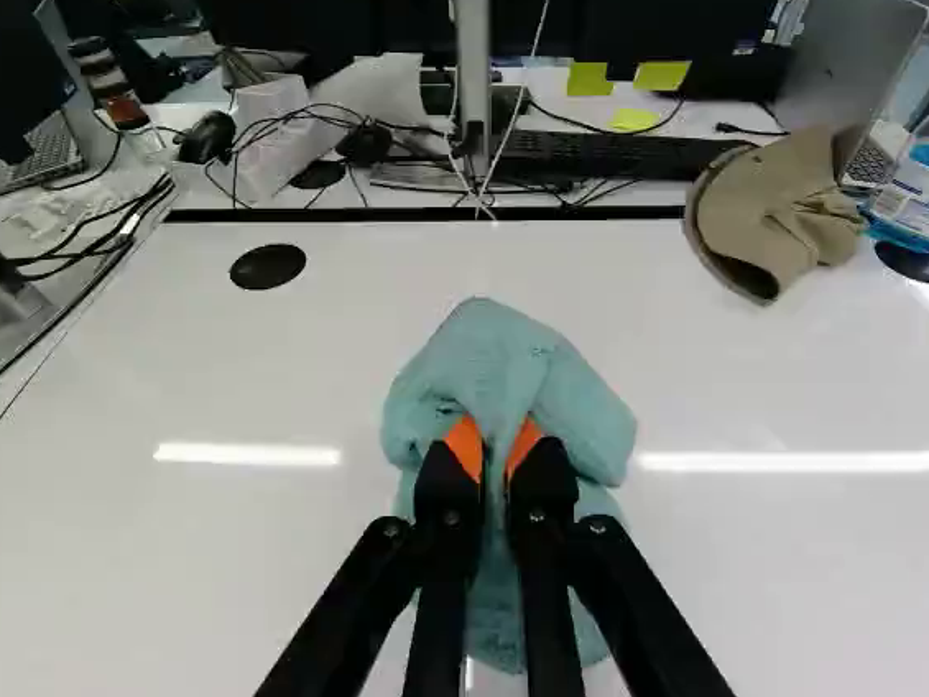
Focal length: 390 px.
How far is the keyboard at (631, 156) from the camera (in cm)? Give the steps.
Actual size ≈ 32.5 cm
Opposite edges: (502, 153), (714, 158)
Size in the image = √((714 - 502)² + (158 - 153)²) = 212 px
Depth = focal length × actual size / size in the image = 390 × 32.5 / 212 = 59.8 cm
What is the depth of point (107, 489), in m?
0.30
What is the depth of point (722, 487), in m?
0.32
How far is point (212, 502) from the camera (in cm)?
30.1
